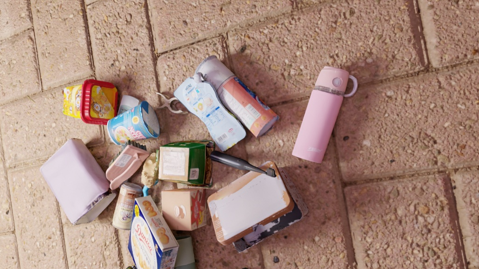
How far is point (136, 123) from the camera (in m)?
1.043
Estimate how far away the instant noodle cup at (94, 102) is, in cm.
115.9
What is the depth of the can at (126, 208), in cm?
113.4
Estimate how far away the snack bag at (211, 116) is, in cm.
100.1
